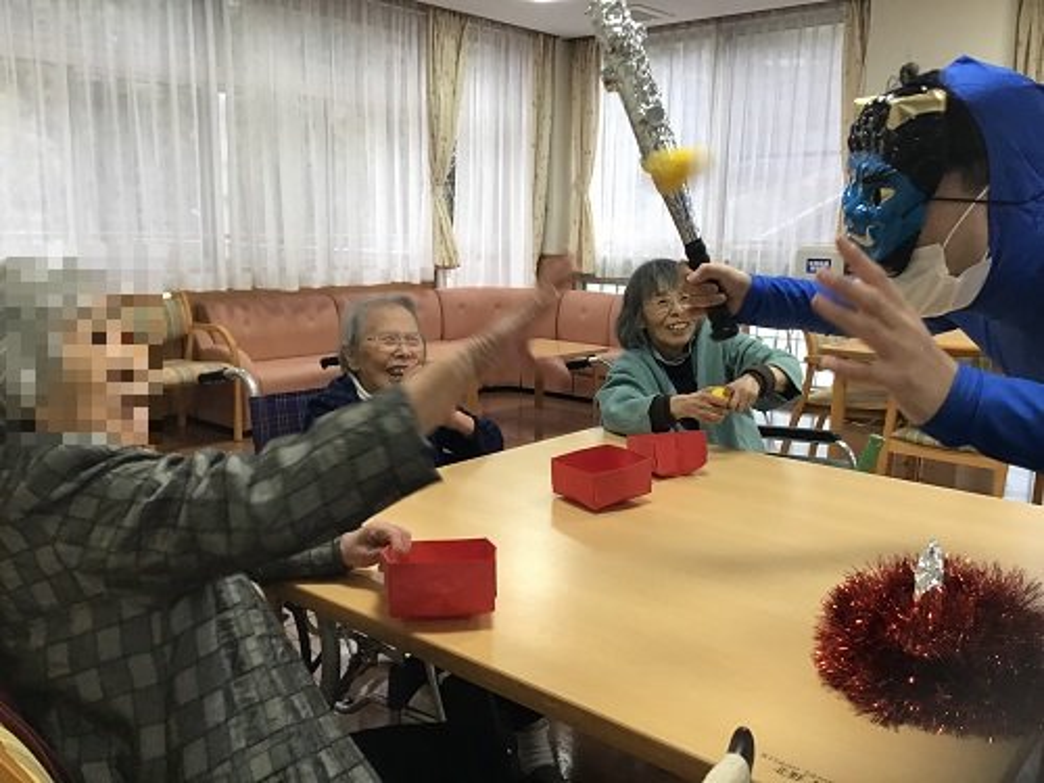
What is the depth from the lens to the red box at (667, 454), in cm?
214.1
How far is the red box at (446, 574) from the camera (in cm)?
142.8
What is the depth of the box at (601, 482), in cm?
193.1
